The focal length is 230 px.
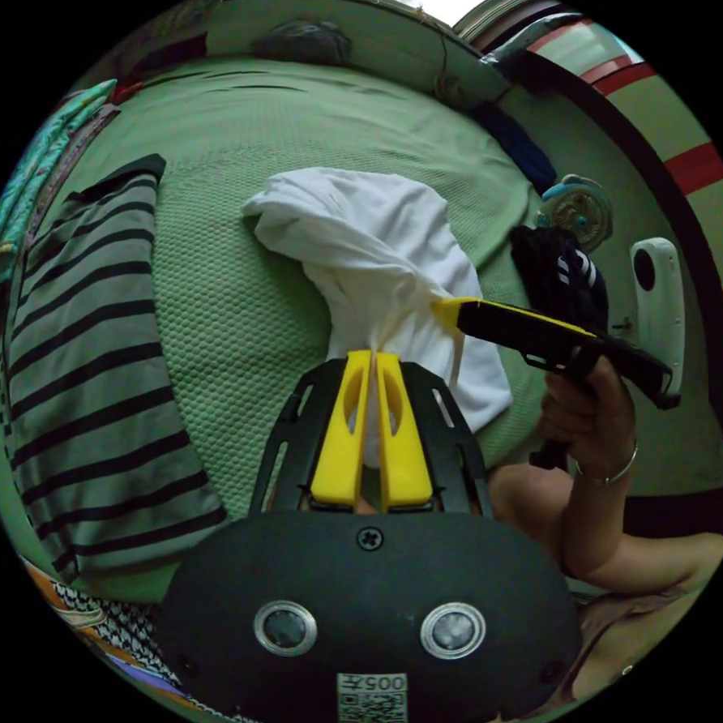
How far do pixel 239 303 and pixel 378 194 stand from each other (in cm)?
21.8

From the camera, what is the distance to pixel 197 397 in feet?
0.58

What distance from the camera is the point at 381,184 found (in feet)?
0.85

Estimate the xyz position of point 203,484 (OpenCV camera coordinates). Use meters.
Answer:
(-0.145, 0.109, 0.160)

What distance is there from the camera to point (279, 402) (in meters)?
0.21

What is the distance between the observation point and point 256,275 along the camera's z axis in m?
0.21

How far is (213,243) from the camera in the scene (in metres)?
0.19

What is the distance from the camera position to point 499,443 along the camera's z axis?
1.033 ft

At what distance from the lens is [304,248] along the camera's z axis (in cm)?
20.7

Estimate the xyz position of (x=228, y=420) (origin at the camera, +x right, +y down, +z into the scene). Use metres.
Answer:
(-0.122, 0.053, 0.185)

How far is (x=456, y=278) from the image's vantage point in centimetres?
29.9

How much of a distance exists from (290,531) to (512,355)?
0.43 meters

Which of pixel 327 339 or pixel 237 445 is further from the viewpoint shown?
pixel 327 339

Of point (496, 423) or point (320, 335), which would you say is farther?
point (496, 423)

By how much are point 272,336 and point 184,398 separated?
0.340 ft

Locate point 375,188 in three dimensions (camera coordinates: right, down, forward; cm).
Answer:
(1.5, -23.0, 25.3)

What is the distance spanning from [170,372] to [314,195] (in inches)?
8.77

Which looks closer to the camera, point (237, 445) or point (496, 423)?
point (237, 445)

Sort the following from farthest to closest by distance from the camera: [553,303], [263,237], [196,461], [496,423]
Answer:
[553,303] → [496,423] → [263,237] → [196,461]

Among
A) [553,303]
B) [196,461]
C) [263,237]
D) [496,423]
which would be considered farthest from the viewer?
[553,303]

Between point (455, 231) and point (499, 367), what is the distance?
262 mm

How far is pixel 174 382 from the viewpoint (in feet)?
0.55

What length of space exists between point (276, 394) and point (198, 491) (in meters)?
0.12
